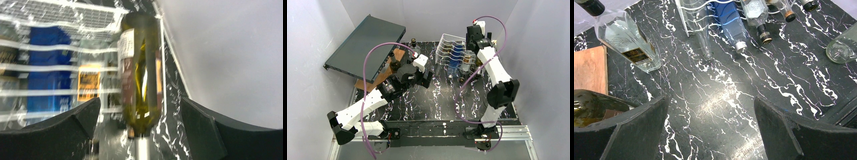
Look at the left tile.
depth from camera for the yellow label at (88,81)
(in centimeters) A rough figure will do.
31 cm
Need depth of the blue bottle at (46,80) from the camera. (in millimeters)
284 mm
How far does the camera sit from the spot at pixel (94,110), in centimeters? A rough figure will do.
13 cm
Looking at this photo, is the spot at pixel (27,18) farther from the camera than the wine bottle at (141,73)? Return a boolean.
true
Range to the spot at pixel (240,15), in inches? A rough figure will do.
11 in
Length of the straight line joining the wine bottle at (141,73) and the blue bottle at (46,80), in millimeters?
193 mm
